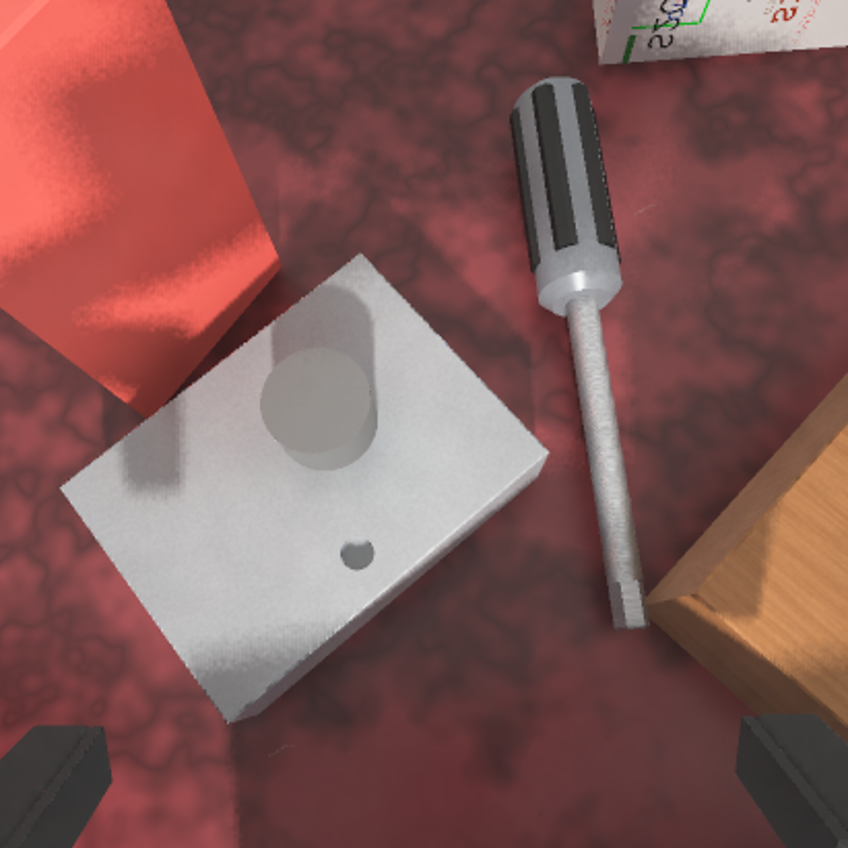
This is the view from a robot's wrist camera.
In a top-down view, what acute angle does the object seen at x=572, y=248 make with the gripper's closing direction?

About 87 deg.

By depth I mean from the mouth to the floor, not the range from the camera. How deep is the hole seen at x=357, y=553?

About 0.4 cm.

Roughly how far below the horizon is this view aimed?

About 71 deg.

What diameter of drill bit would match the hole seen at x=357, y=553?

About 0.7 cm.

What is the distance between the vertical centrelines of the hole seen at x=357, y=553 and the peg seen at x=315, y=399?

About 3.0 cm.

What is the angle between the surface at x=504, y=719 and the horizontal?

About 0 deg.

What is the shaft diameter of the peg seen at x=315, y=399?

About 2.3 cm.

